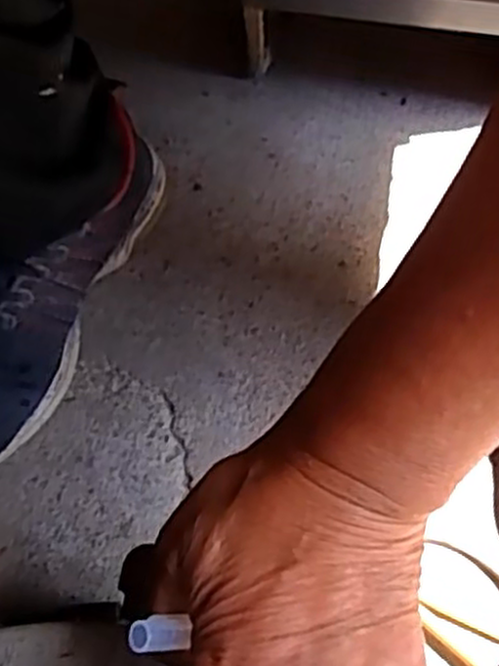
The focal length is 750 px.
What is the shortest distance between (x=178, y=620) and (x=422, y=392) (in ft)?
0.419

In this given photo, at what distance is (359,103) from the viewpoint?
0.667 meters

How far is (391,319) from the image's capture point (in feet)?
0.824

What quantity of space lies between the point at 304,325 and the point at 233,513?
0.930 ft

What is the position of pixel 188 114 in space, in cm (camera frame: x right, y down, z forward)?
(-5.0, -17.7, 67.3)

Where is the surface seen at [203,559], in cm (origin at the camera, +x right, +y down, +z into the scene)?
(-1.7, 8.4, 27.0)

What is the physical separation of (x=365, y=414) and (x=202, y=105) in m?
0.485

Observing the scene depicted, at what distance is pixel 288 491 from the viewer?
0.869 ft

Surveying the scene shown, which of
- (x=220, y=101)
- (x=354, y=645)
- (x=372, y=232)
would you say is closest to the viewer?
(x=354, y=645)

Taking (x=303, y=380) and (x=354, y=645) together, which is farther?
(x=303, y=380)

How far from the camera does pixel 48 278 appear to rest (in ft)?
1.613

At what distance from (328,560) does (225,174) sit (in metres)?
0.429

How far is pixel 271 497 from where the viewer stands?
26.7cm

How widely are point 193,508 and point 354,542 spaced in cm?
6.5

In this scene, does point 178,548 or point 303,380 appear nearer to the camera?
point 178,548

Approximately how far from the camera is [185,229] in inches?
23.67

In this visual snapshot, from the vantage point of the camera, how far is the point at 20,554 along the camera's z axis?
1.499 ft

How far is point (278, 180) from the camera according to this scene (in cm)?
62.4

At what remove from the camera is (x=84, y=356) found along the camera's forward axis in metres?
0.536

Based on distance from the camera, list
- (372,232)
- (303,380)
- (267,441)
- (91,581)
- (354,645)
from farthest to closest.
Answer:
(372,232)
(303,380)
(91,581)
(267,441)
(354,645)

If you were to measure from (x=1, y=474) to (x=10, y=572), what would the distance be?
0.070 meters

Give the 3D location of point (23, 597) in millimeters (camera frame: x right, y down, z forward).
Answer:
(-138, 161, 439)

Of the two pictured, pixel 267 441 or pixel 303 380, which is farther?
pixel 303 380
